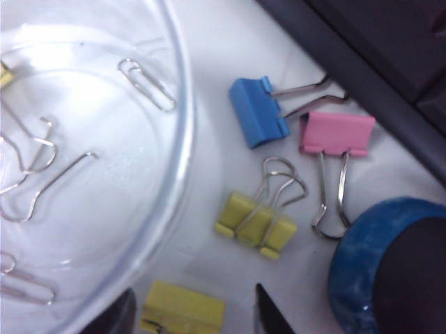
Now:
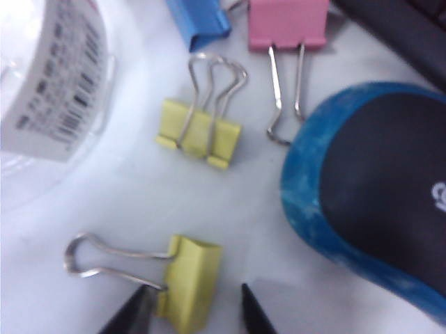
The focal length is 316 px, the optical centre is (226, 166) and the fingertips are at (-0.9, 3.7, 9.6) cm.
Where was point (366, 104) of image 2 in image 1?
[413, 223]
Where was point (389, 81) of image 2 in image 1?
[427, 201]
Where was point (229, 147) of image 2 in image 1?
[283, 241]
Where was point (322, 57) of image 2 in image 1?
[361, 163]
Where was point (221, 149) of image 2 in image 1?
[276, 242]
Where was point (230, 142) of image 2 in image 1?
[285, 238]
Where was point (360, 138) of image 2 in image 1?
[409, 256]
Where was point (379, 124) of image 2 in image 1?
[425, 245]
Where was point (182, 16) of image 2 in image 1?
[251, 122]
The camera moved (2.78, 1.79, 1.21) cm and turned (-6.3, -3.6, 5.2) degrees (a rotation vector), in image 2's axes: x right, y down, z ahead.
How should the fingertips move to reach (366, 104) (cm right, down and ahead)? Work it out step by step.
Match in image 1: (413, 223)
Lens distortion: small
Without the rotation = (413, 223) rotated by (6.3, 3.6, -5.2) degrees = (442, 171)
Shift in x = 442 - 366 = 76 px
Pixels from centre = 442 - 226 = 216 px
Depth = (focal length × move right - pixels from centre × move ahead) / shift = (316 × 2.78 - 216 × 1.21) / 76 = (878.48 - 261.36) / 76 = 617.12 / 76 = 8.1 cm
Right of the camera = (x - centre x) × depth / focal length = (366 - 226) × 8.1 / 316 = 3.6 cm
Down from the camera = (y - centre y) × depth / focal length = (104 - 166) × 8.1 / 316 = -1.6 cm
From the fingertips = (right, down, depth) - fingertips = (3.6, -1.6, 8.1) - (-0.9, 3.7, 9.6) = (4.5, -5.3, -1.5) cm
Is that point where the fingertips would close? no
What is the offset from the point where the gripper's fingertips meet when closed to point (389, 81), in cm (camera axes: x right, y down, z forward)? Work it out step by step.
Match in image 1: (427, 201)
Lens distortion: small
Without the rotation = (427, 201) rotated by (6.3, 3.6, -5.2) degrees = (456, 147)
Shift in x = 456 - 389 = 67 px
Pixels from centre = 456 - 226 = 230 px
Depth = (focal length × move right - pixels from centre × move ahead) / shift = (316 × 2.78 - 230 × 1.21) / 67 = (878.48 - 278.3) / 67 = 600.18 / 67 = 9.0 cm
Right of the camera = (x - centre x) × depth / focal length = (389 - 226) × 9.0 / 316 = 4.6 cm
Down from the camera = (y - centre y) × depth / focal length = (81 - 166) × 9.0 / 316 = -2.4 cm
From the fingertips = (right, down, depth) - fingertips = (4.6, -2.4, 9.0) - (-0.9, 3.7, 9.6) = (5.5, -6.1, -0.6) cm
Is that point where the fingertips would close? no
